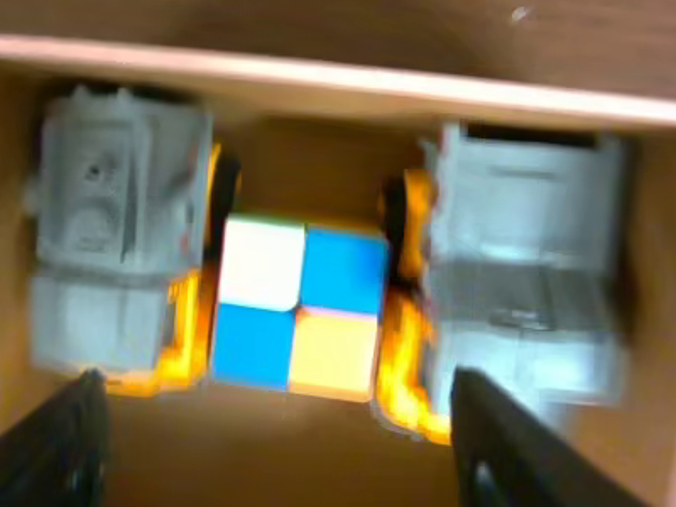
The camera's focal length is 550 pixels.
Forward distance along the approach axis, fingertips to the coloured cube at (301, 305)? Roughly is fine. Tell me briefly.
7 centimetres forward.
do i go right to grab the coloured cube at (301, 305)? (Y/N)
Y
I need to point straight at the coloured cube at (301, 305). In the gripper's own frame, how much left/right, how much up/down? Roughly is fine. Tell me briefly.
You'd move 1 centimetre right and 3 centimetres down.
